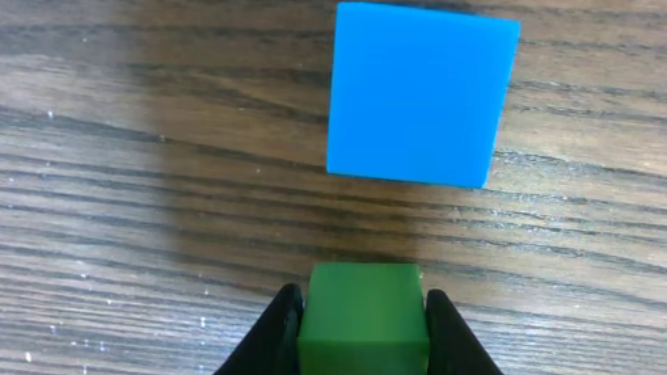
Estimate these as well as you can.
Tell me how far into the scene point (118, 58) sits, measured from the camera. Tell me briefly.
Approximately 4 in.
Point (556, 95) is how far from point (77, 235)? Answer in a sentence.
I'd say 5 in.
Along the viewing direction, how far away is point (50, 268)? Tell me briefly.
Approximately 5 in.
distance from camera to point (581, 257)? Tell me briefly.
Roughly 4 in.
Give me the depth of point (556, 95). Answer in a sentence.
I'd say 3 in.
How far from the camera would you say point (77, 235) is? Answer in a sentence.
The depth is 4 in.
